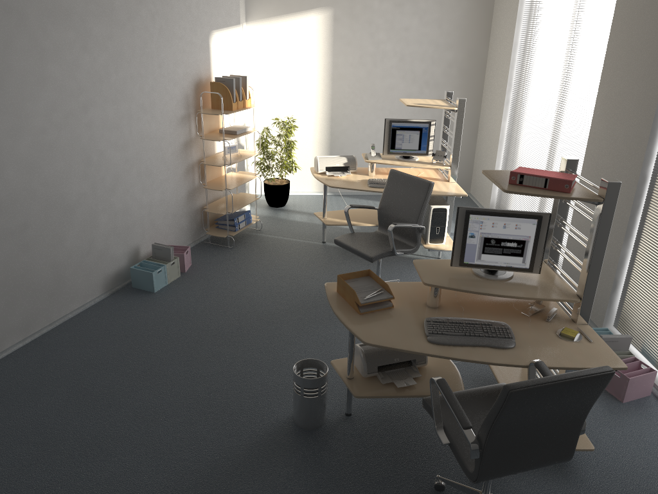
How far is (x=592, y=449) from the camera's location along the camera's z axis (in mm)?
3149

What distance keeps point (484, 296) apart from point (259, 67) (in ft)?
15.4

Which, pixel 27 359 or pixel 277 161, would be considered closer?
pixel 27 359

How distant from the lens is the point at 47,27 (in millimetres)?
3926

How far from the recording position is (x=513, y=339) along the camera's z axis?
302 centimetres

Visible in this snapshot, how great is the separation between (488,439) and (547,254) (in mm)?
1635

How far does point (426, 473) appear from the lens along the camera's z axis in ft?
10.3

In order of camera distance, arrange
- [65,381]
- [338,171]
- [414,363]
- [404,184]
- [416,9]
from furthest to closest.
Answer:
[416,9] → [338,171] → [404,184] → [65,381] → [414,363]

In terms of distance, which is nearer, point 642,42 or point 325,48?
point 642,42

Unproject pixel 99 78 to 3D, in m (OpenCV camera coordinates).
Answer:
(-1.78, -1.31, 4.43)

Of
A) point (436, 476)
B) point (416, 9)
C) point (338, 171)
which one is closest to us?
point (436, 476)

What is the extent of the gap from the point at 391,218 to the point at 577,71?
89.2 inches

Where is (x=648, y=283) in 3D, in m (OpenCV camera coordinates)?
(2.27, 0.26, 4.05)

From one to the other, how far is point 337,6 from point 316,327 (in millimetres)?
4185

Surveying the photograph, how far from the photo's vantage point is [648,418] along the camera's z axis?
3.61 m

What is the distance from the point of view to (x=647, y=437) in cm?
345

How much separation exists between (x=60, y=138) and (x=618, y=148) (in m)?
4.16

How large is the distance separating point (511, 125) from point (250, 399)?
14.9ft

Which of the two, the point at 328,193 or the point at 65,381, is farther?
the point at 328,193

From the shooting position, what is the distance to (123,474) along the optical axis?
3.07 metres

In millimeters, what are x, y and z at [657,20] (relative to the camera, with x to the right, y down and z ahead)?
(2215, -1529, 3847)

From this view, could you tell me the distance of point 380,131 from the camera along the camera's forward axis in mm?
7429

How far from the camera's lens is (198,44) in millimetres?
5480
